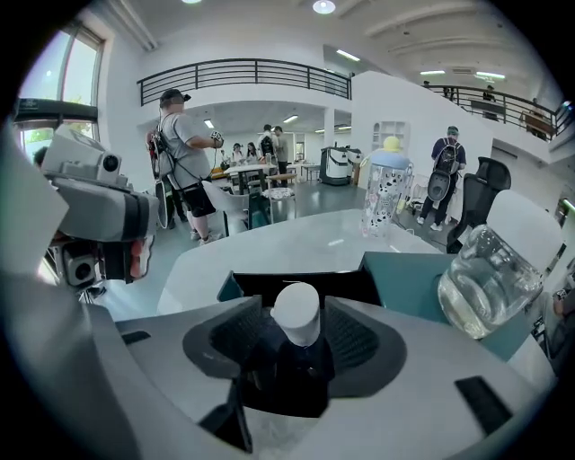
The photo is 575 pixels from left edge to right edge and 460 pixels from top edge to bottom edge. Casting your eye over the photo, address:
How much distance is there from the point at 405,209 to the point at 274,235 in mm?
3344

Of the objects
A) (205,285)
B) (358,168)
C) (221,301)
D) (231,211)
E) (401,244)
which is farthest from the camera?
(358,168)

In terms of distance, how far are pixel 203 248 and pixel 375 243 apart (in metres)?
0.46

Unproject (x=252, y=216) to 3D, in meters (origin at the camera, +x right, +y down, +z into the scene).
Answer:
(-0.348, -0.133, 1.221)

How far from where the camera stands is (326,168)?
12.273ft

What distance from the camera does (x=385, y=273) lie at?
0.373ft

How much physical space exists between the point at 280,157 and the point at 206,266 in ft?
11.21

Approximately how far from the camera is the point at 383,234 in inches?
11.58

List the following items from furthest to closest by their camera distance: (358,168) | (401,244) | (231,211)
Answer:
(358,168) → (231,211) → (401,244)

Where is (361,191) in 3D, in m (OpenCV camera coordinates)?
(1.982, -1.078, 3.453)

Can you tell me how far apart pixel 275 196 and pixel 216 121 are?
441.0 cm

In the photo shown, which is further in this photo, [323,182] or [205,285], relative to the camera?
[323,182]

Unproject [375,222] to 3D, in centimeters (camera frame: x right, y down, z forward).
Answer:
(19.5, -1.9, 28.3)

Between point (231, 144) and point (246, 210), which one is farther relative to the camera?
point (231, 144)

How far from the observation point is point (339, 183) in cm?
381.1

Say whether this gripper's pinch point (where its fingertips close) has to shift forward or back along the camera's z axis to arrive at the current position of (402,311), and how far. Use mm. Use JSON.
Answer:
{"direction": "back", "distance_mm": 26}

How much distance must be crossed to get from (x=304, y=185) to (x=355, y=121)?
272.3 cm

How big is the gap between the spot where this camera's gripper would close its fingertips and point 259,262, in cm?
18.8

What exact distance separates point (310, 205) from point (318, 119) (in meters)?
4.23

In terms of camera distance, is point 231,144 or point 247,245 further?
point 231,144

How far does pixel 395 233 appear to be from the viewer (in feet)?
1.15

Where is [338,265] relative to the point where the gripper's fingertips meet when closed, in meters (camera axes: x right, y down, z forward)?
(0.106, 0.020, 0.160)

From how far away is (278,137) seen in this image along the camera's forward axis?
287.6cm

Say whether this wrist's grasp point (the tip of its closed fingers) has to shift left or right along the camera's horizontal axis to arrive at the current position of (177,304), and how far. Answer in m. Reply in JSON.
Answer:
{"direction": "left", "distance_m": 0.199}

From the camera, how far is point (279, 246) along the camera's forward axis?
32.9 cm

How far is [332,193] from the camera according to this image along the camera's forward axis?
129.09 inches

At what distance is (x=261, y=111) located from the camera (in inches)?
134.97
